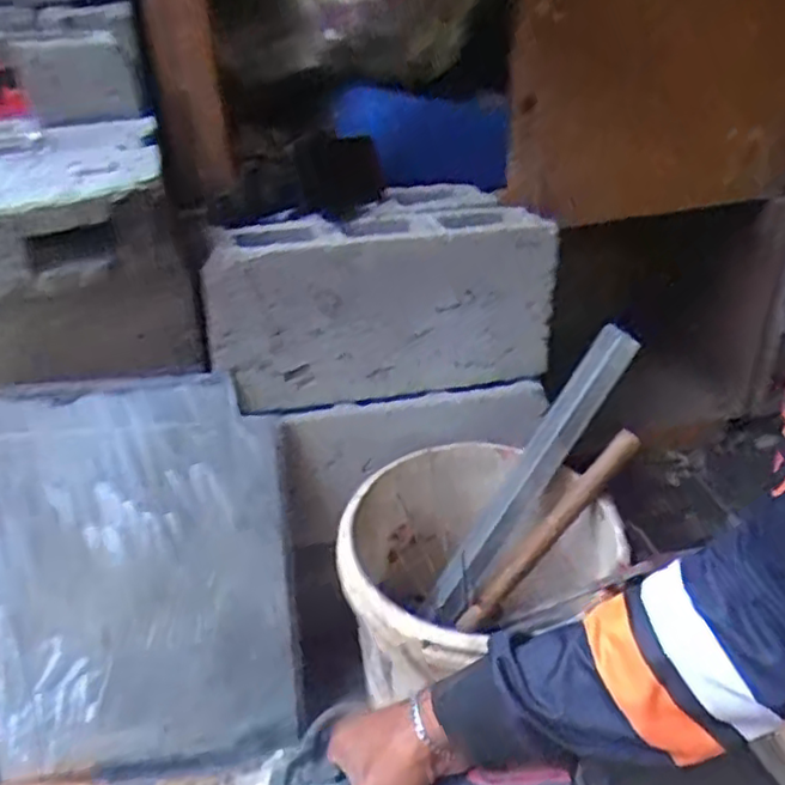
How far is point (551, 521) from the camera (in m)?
0.815
